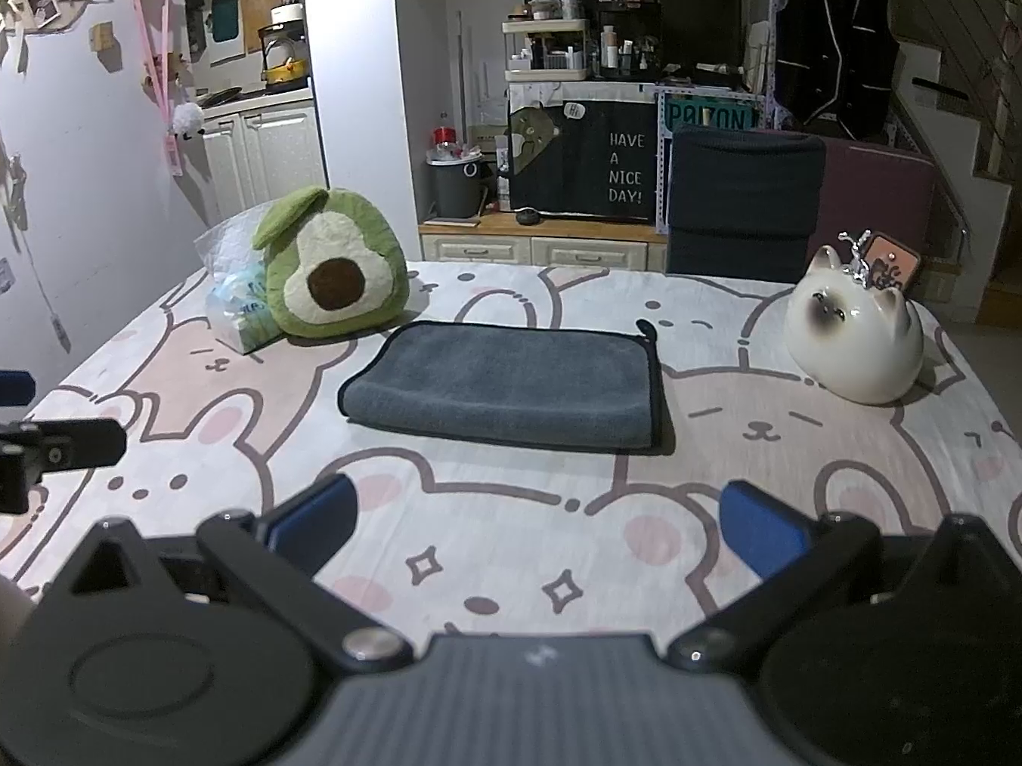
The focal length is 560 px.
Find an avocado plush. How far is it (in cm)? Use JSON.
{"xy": [336, 264], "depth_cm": 61.9}
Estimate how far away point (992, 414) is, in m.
0.47
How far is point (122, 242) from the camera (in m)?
0.95
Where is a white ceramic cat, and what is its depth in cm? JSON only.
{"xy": [853, 335], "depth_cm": 48.6}
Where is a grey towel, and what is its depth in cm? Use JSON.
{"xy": [525, 387], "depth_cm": 53.8}
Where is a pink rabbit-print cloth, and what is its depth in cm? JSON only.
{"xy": [471, 537], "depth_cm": 40.2}
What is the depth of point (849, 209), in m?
1.71
